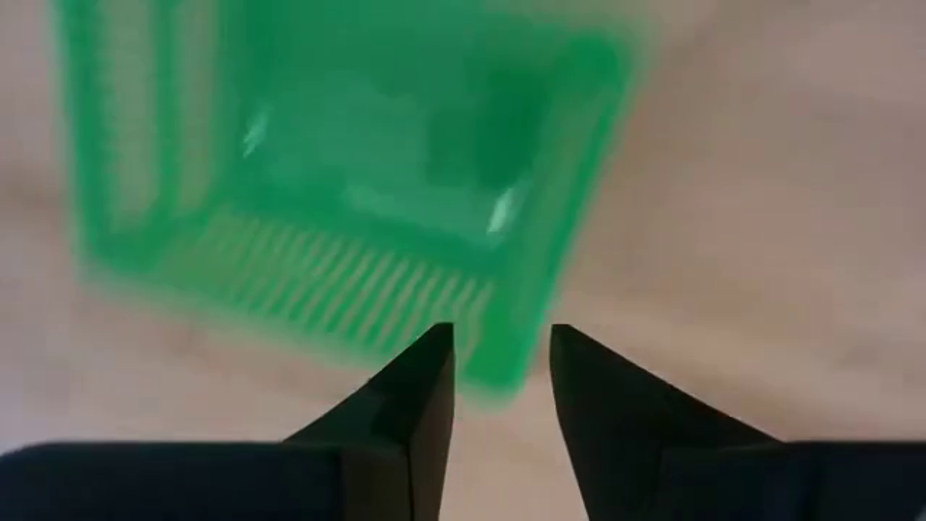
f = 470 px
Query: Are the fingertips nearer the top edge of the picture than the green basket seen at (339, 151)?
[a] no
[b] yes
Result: a
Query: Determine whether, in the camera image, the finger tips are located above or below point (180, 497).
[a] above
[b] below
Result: a
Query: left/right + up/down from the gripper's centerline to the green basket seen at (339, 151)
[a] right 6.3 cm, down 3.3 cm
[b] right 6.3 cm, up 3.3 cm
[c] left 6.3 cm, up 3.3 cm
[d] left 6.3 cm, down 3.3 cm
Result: c
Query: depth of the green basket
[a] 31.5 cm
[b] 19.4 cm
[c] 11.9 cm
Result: b
